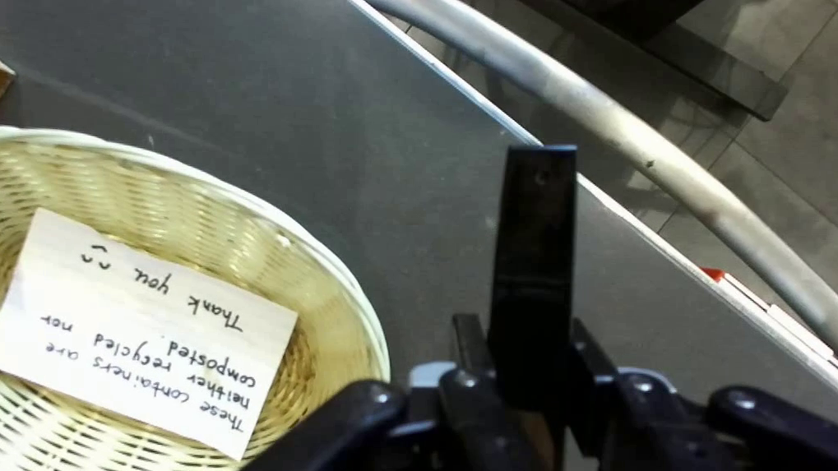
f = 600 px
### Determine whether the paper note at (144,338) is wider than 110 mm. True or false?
false

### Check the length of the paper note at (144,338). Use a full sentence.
The longest measurement of the paper note at (144,338) is around 124 mm.

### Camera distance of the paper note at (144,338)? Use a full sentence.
The camera is separated from the paper note at (144,338) by 282 mm.

